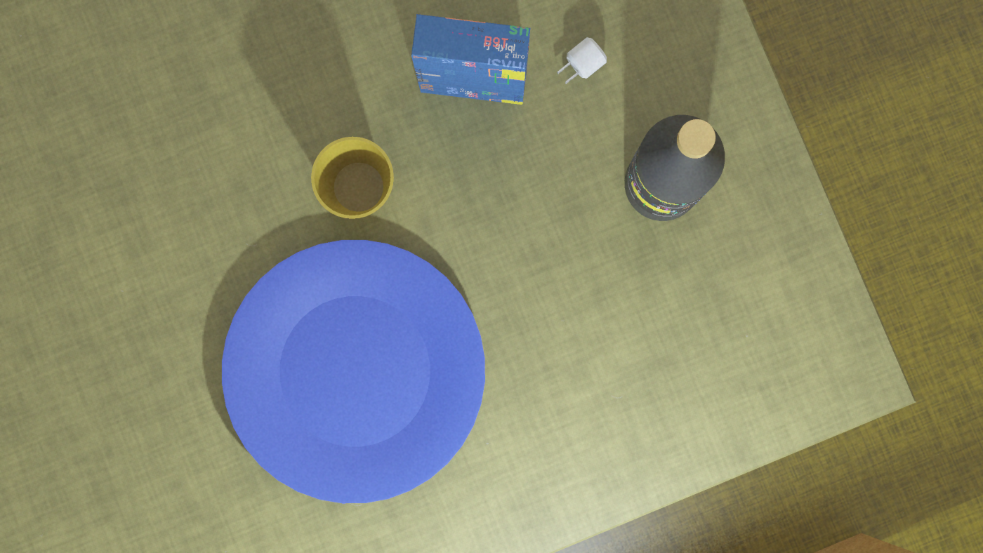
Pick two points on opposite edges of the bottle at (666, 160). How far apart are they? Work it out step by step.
Physical size ≈ 7.3 cm
Opposite edges: (643, 138), (702, 196)
Apparent size = √((702 − 643)² + (196 − 138)²) = 83 px
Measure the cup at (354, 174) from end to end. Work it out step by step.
Physical size ≈ 7.8 cm
Opposite edges: (323, 206), (380, 149)
Apparent size = √((380 − 323)² + (206 − 149)²) = 81 px
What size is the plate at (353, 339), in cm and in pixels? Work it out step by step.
Physical size ≈ 25.6 cm
Opposite edges: (353, 240), (353, 502)
Apparent size = 502 − 240 = 262 px
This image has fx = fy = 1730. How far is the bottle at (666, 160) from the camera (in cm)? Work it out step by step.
Distance = focal length × physical size / apparent size = 1730 × 7.3 / 83 = 152.2 cm
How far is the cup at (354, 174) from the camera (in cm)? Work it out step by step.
Distance = focal length × physical size / apparent size = 1730 × 7.8 / 81 = 166.6 cm
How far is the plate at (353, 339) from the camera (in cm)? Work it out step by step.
Distance = focal length × physical size / apparent size = 1730 × 25.6 / 262 = 169.0 cm
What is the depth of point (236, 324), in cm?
169.3
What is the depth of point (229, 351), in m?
1.691
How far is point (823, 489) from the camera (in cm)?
237.8
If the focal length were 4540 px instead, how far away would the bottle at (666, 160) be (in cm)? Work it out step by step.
Distance = focal length × physical size / apparent size = 4540 × 7.3 / 83 = 399.3 cm
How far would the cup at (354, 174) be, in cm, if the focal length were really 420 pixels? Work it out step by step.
Distance = focal length × physical size / apparent size = 420 × 7.8 / 81 = 40.4 cm
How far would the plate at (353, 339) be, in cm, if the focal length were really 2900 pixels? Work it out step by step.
Distance = focal length × physical size / apparent size = 2900 × 25.6 / 262 = 283.4 cm
